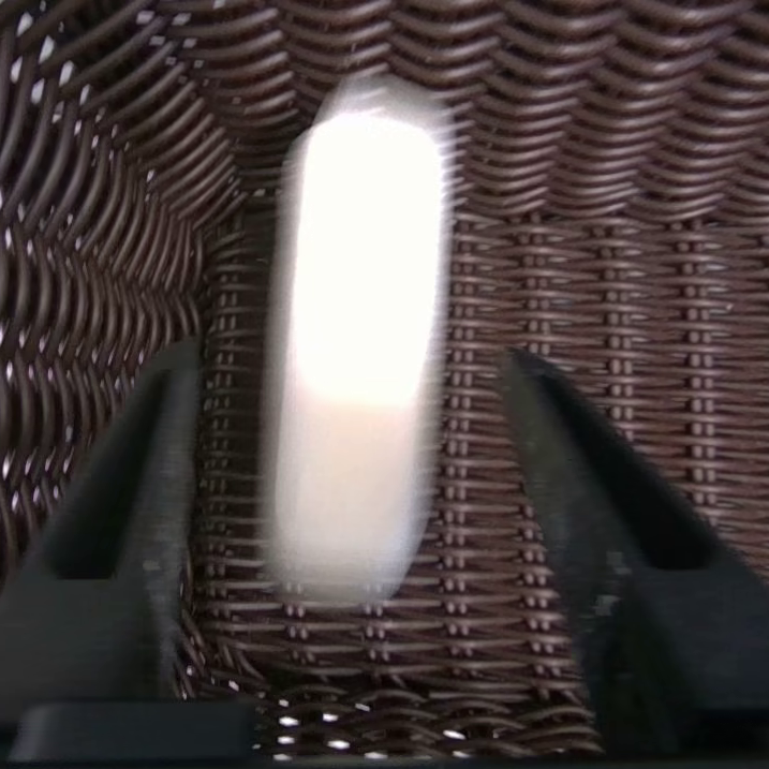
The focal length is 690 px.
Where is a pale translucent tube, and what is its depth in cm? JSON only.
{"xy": [352, 561], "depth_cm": 17.0}
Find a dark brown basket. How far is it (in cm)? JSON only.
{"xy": [719, 183], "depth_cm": 16.8}
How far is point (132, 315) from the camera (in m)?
0.170
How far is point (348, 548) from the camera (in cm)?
17.0
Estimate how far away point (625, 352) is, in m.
0.186
